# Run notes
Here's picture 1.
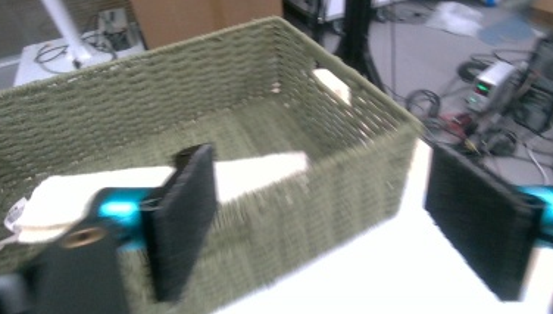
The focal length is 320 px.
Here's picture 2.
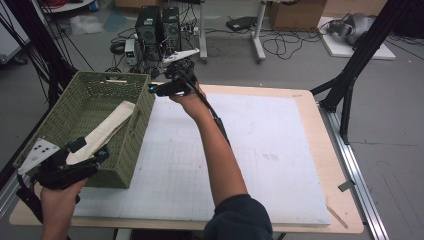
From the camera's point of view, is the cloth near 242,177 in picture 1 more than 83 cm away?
nope
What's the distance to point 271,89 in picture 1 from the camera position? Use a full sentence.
The distance from the camera to point 271,89 in picture 1 is 47.8 cm.
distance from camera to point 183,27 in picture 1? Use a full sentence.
In camera coordinates, point 183,27 in picture 1 has a depth of 165.3 cm.
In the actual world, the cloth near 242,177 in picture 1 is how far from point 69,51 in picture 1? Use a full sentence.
Going straight from the cloth near 242,177 in picture 1 to point 69,51 in picture 1 covers 210.1 cm.
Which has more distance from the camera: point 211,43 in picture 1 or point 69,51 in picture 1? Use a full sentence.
Given point 69,51 in picture 1 and point 211,43 in picture 1, the farther one from the lens is point 69,51 in picture 1.
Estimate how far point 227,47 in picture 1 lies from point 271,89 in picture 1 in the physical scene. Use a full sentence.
The direct distance between point 271,89 in picture 1 and point 227,47 in picture 1 works out to 9.7 cm.
